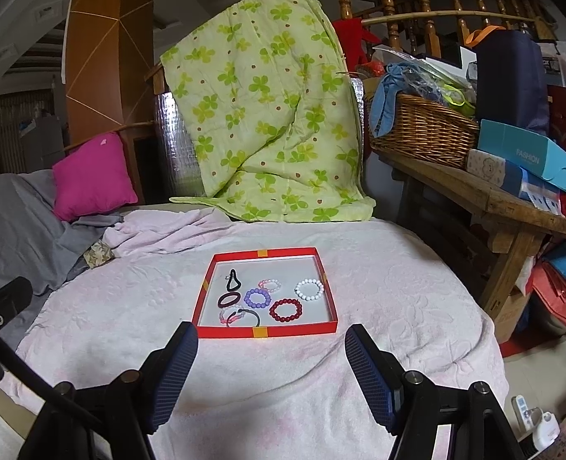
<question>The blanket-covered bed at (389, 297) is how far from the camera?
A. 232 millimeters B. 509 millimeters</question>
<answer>B</answer>
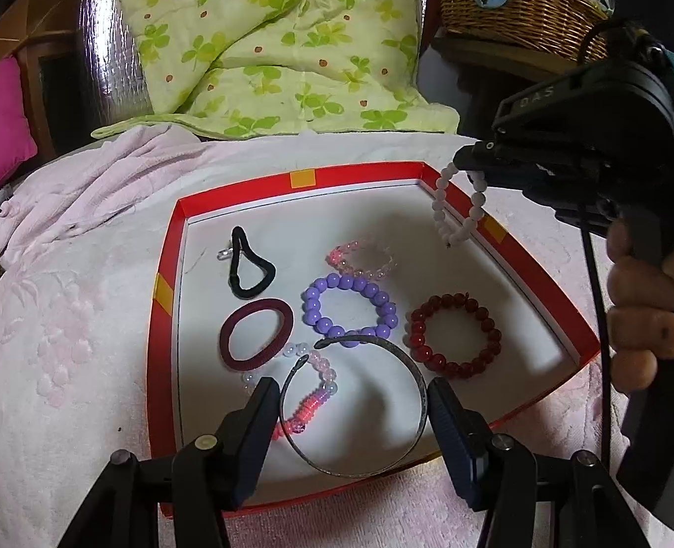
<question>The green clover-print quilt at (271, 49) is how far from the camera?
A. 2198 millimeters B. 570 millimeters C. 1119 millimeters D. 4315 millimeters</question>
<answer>B</answer>
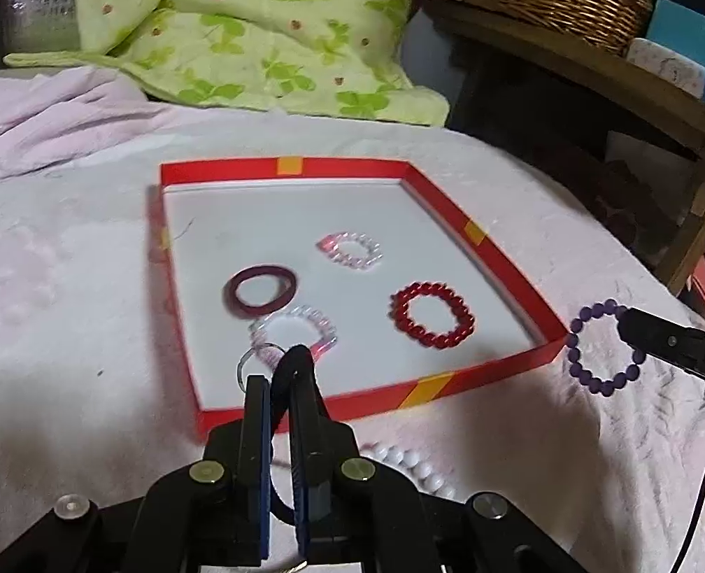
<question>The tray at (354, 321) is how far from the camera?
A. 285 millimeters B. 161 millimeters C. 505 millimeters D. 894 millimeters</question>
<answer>A</answer>
